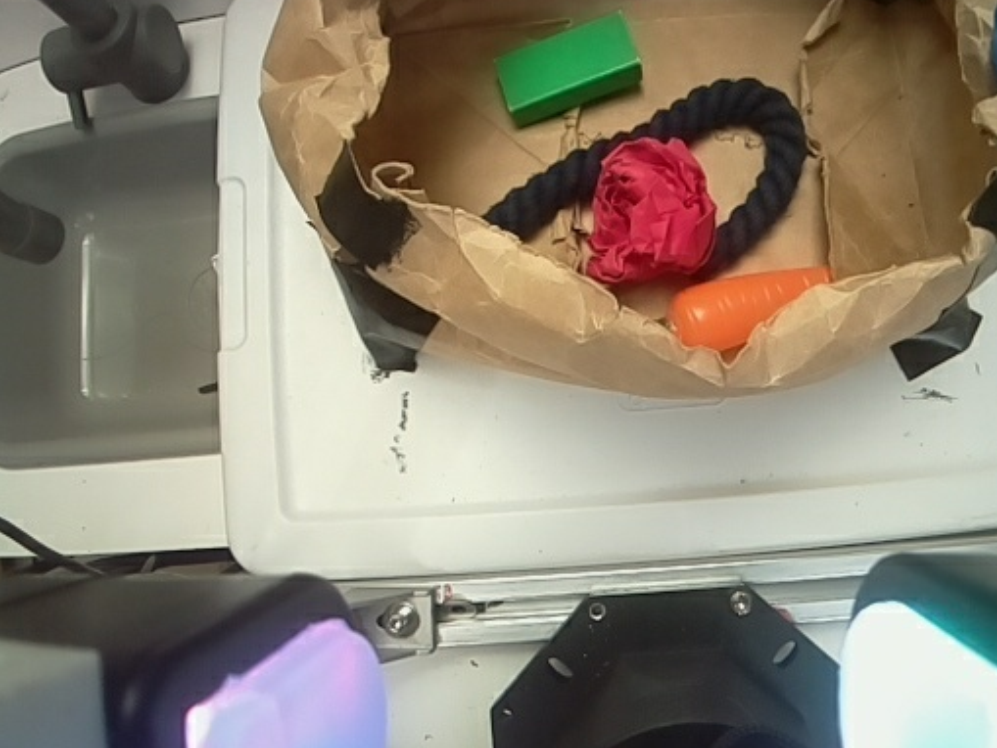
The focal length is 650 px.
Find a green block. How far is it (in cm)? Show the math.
Pixel: (567, 67)
Edges: (500, 92), (636, 47)
Span in the image = √((636 − 500)² + (92 − 47)²) = 143 px
True span ≈ 6.2 cm
Distance = focal length × true span / span in the image = 650 × 6.2 / 143 = 28.2 cm
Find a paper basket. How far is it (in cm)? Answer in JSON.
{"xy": [578, 329], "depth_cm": 15.7}
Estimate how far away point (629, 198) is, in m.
0.25
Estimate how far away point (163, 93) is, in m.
0.31
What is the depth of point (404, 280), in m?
0.17
